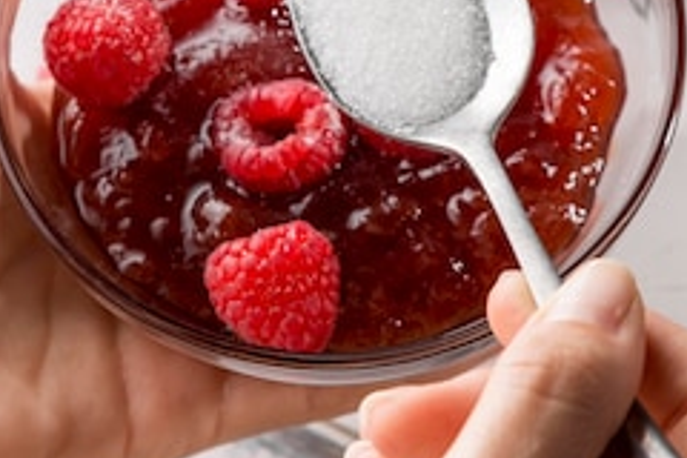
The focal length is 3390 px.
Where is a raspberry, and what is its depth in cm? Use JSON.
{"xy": [276, 287], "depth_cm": 54.5}
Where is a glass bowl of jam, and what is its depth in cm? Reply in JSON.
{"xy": [233, 98], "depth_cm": 56.7}
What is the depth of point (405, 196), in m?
0.562
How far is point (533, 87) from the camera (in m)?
0.570
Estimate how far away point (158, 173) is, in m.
0.570
